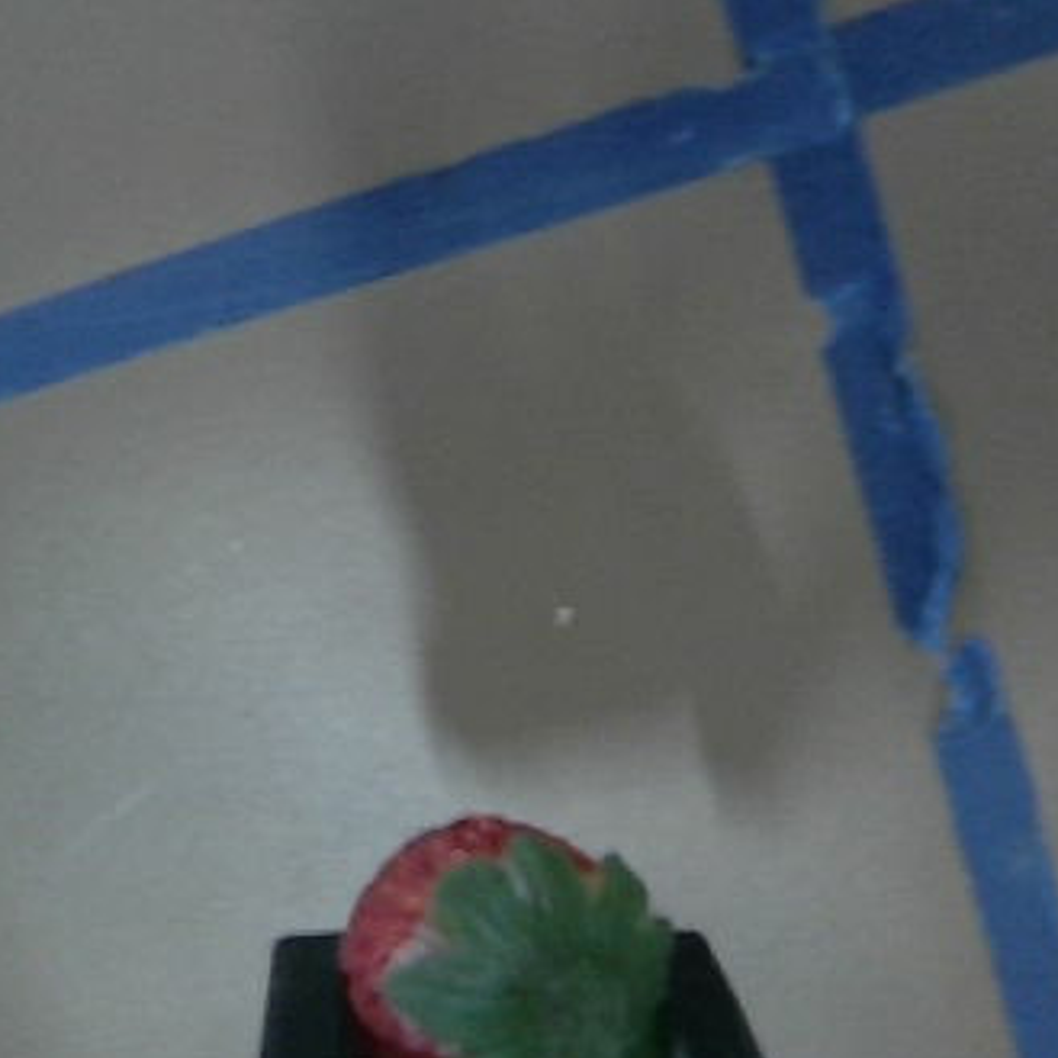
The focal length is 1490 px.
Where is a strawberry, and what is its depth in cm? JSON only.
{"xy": [506, 953], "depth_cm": 13.3}
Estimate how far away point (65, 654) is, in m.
0.19
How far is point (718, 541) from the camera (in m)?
0.17
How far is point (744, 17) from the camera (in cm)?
15.5
